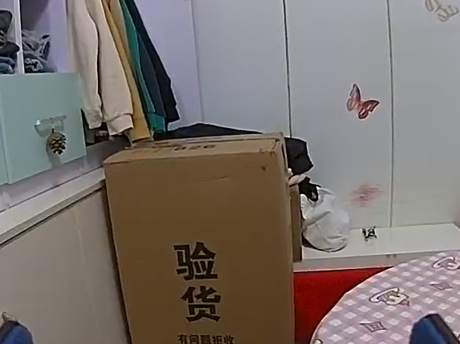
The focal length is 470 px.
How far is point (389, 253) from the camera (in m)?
1.494
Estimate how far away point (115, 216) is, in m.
1.163
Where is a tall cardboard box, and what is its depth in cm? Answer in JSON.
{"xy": [200, 214], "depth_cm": 112.4}
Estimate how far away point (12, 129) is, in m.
0.943
